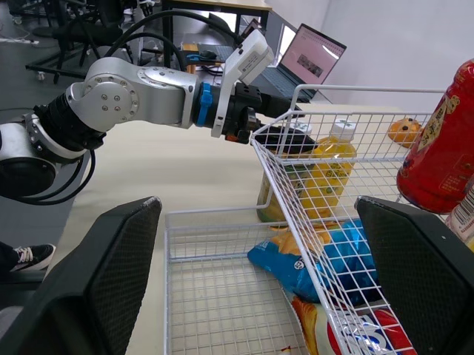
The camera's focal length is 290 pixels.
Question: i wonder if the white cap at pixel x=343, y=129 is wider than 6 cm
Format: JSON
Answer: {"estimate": false}

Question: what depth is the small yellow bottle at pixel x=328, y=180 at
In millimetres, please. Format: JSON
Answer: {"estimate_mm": 360}

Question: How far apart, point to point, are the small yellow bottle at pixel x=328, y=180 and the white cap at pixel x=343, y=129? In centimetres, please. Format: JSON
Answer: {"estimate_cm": 6.4}

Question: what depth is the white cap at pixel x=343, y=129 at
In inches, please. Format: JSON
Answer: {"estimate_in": 13.5}

